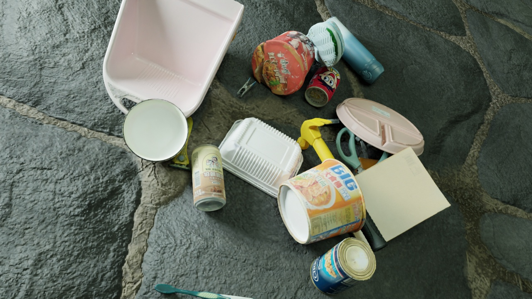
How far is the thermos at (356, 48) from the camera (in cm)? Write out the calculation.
Edges: (326, 20), (379, 76)
Real size across the line of sight ≈ 21.7 cm
Size in the image = √((379 − 326)² + (76 − 20)²) = 77 px
Focal length ≈ 380 px
Depth = focal length × real size ÷ size in the image = 380 × 21.7 ÷ 77 = 107.1 cm
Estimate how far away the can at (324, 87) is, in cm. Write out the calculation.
Edges: (333, 67), (312, 105)
Real size across the line of sight ≈ 11.0 cm
Size in the image = √((333 − 312)² + (105 − 67)²) = 43 px
Depth = focal length × real size ÷ size in the image = 380 × 11.0 ÷ 43 = 97.2 cm
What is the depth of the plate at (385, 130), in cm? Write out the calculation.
Edges: (337, 105), (423, 149)
Real size across the line of sight ≈ 23.4 cm
Size in the image = √((423 − 337)² + (149 − 105)²) = 97 px
Depth = focal length × real size ÷ size in the image = 380 × 23.4 ÷ 97 = 91.7 cm
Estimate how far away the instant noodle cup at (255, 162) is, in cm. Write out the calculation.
Edges: (226, 134), (296, 175)
Real size across the line of sight ≈ 16.8 cm
Size in the image = √((296 − 226)² + (175 − 134)²) = 81 px
Depth = focal length × real size ÷ size in the image = 380 × 16.8 ÷ 81 = 78.8 cm
